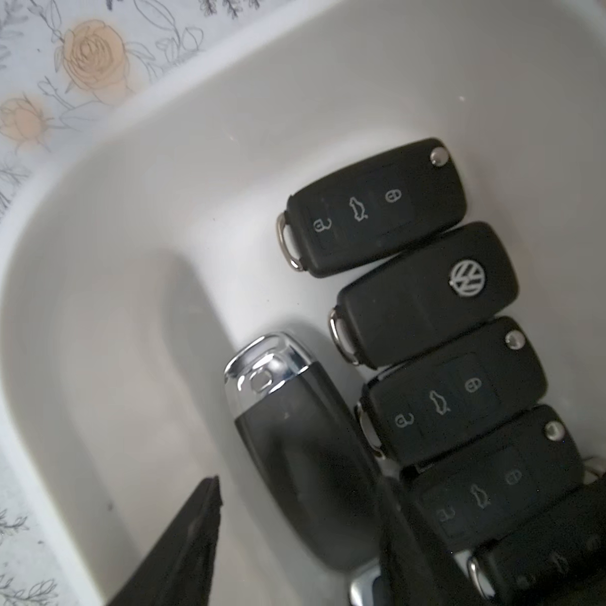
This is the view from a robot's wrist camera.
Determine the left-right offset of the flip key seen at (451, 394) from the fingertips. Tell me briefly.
From here, 2.2 inches right.

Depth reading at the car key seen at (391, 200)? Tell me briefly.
4.8 inches.

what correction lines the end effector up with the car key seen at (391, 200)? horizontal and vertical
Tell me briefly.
Move 1.3 inches right and 2.5 inches up to align with the car key seen at (391, 200).

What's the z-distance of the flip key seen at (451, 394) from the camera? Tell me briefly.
Roughly 4.8 inches.

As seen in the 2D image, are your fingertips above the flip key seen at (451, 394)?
No.

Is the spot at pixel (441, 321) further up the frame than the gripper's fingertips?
Yes.

